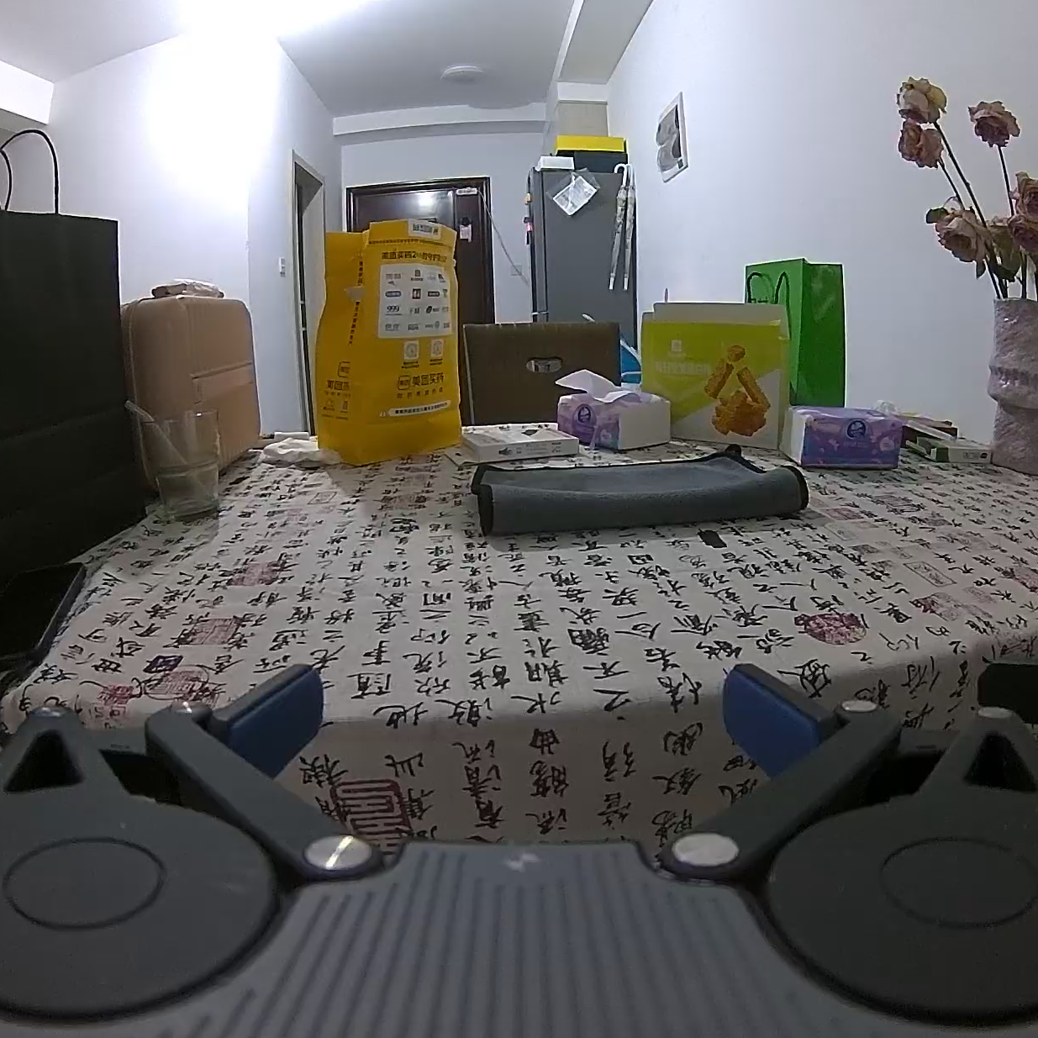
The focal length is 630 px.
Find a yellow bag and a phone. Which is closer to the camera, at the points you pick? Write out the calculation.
Yellow bag: at (385, 363), depth ~ 75.3 cm
Phone: at (16, 632), depth ~ 31.5 cm
Compare the depths: 31.5 < 75.3
Closer: phone
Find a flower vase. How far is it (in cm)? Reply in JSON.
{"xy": [1030, 363], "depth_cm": 61.8}
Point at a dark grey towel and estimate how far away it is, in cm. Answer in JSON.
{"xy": [712, 488], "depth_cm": 52.8}
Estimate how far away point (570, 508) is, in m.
0.510
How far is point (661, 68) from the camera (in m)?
2.309
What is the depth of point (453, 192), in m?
4.635
